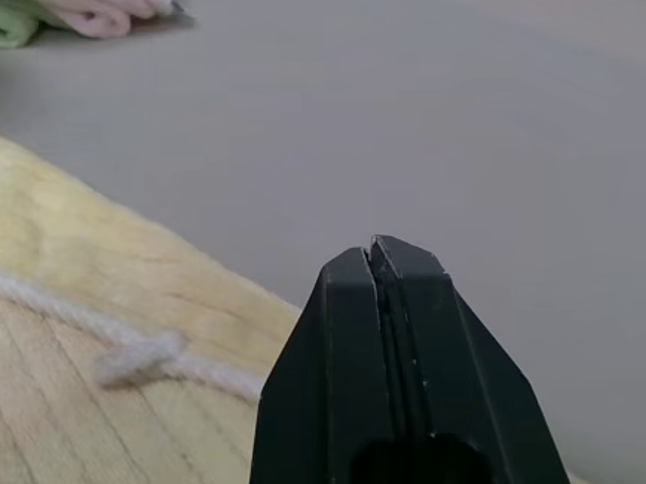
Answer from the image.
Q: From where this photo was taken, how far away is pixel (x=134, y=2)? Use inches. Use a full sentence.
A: Seen from the camera, pixel (x=134, y=2) lies at a depth of 16.9 inches.
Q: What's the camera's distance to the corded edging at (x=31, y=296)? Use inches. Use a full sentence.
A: The camera is separated from the corded edging at (x=31, y=296) by 8.5 inches.
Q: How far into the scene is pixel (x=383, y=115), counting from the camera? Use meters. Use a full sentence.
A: Looking through the camera, pixel (x=383, y=115) is about 0.342 meters away.
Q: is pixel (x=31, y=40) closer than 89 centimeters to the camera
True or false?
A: true
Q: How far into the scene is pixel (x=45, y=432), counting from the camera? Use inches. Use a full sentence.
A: Seen from the camera, pixel (x=45, y=432) lies at a depth of 6.9 inches.
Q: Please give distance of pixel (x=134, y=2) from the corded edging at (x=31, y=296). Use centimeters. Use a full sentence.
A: The segment joining pixel (x=134, y=2) and the corded edging at (x=31, y=296) has a length of 29.3 centimeters.
